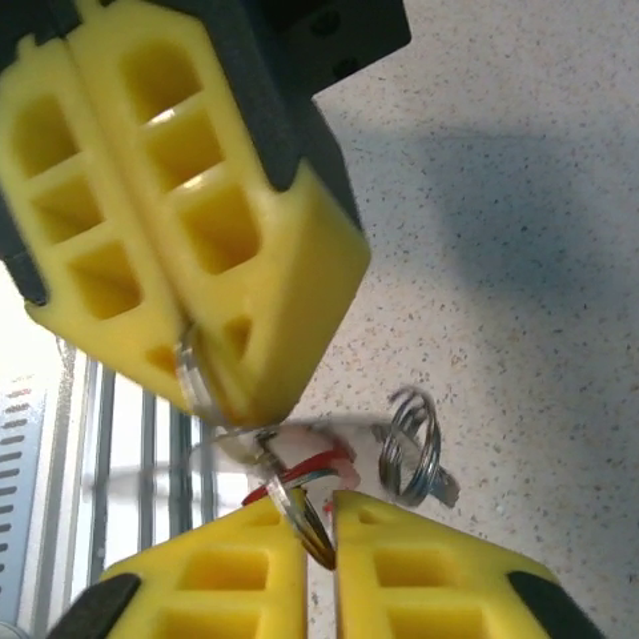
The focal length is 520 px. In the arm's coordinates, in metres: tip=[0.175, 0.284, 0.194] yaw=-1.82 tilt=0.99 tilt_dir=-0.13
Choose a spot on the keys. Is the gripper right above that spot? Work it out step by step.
Keys: at (301, 513)
Where the gripper would land: (391, 582)
Offset right in the picture ≈ 0.000 m
Offset up in the picture ≈ -0.002 m
Picture right, in the arm's axes = (cos(yaw), sin(yaw)) = (cos(-1.82), sin(-1.82)) = (-0.247, -0.969)
Picture up, in the arm's axes = (-sin(yaw), cos(yaw)) = (0.969, -0.247)
Move = offset right × picture right + offset up × picture up = 0.000 × (-0.247, -0.969) + (-0.002) × (0.969, -0.247) = (-0.002, 0.000) m
Target = tip + move = (0.175, 0.284) + (-0.002, 0.000) = (0.173, 0.284) m
Length of the move = √((-0.002)² + 0.000²) = 0.002 m
Lined up (within 0.02 m)? 0.002 < 0.02, so yes
